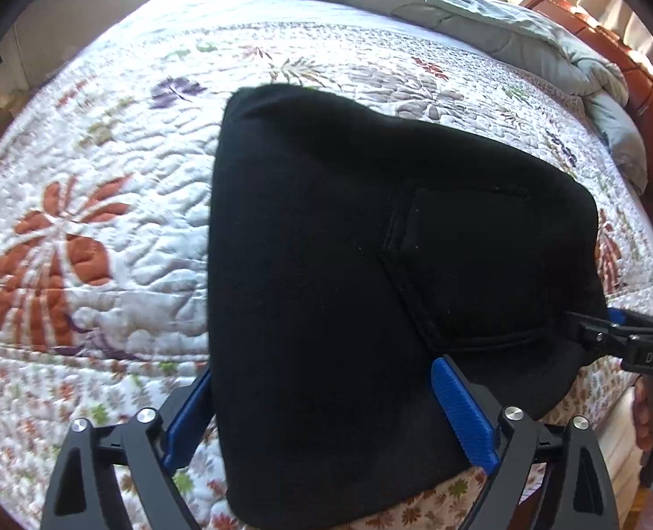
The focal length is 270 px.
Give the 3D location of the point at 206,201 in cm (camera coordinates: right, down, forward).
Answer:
(-7.6, -4.1, 15.8)

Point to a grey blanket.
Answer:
(527,30)

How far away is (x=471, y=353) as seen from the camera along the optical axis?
11.5cm

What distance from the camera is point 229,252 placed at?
10.1cm

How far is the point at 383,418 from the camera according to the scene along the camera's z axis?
0.316 ft

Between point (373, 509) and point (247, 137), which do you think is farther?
point (247, 137)

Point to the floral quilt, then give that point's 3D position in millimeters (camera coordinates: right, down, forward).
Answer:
[108,180], at (-166, -68, 150)

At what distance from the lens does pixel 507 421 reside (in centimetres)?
5.8

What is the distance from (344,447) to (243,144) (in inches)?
5.40

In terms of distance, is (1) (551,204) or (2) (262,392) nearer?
(2) (262,392)

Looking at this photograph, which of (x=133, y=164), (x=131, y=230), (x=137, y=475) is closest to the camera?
(x=137, y=475)

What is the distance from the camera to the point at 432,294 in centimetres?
11.7

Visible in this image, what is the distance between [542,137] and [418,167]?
389 mm

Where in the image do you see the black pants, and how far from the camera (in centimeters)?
(329, 269), 10.9 centimeters

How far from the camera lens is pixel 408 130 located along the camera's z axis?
0.421ft

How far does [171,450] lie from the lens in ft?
0.177

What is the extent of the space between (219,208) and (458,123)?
0.911 feet

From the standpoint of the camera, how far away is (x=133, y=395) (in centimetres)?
10.6

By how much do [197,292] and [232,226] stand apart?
0.175 feet

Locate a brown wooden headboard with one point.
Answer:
(639, 84)

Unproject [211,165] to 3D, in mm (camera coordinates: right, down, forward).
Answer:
(-81, -71, 172)
